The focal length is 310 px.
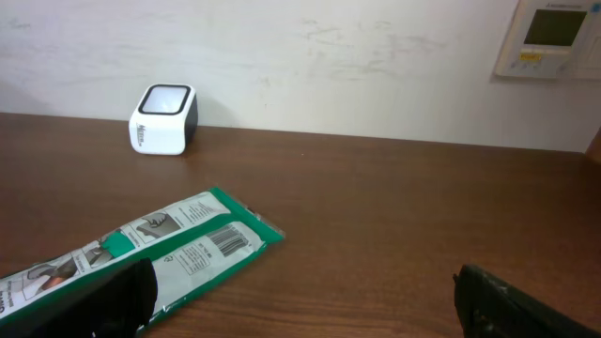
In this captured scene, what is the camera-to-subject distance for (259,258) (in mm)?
325

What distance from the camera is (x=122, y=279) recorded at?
82 mm

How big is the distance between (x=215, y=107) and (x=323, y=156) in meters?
0.247

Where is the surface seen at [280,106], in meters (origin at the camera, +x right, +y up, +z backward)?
(-0.035, 0.122, -0.607)

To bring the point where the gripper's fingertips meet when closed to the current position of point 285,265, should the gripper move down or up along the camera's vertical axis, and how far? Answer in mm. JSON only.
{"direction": "down", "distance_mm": 67}

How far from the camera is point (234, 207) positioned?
37.1 centimetres

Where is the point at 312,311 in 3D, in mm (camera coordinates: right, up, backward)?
(13, -130, -274)

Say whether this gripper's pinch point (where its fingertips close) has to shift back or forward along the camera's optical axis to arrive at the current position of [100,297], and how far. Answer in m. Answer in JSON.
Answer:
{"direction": "back", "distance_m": 0.021}

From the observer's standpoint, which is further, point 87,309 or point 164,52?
point 164,52

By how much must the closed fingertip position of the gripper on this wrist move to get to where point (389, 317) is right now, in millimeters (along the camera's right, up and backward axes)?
(82, -100, -177)

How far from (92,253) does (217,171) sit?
21.5 centimetres

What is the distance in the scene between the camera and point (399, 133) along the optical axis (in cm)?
62.1

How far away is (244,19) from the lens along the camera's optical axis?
1.740ft

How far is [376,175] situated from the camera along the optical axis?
49.5 centimetres

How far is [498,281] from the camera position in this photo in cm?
7.9

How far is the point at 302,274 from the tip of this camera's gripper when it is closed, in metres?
0.228

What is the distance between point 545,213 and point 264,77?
1.645 ft

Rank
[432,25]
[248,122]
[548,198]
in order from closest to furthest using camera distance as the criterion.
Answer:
[548,198], [432,25], [248,122]

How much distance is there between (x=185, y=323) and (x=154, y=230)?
10.9 centimetres

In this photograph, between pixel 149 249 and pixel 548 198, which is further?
pixel 548 198

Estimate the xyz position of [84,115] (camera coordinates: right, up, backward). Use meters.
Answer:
(-0.454, 0.112, -0.641)

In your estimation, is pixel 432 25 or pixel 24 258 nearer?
pixel 24 258

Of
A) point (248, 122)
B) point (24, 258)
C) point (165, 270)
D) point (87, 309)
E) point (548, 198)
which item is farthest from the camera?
point (248, 122)

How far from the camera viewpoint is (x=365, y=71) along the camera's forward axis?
22.16 inches

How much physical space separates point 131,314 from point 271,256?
0.816ft

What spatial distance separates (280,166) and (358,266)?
0.750 feet

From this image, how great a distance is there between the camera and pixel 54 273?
26.8 cm
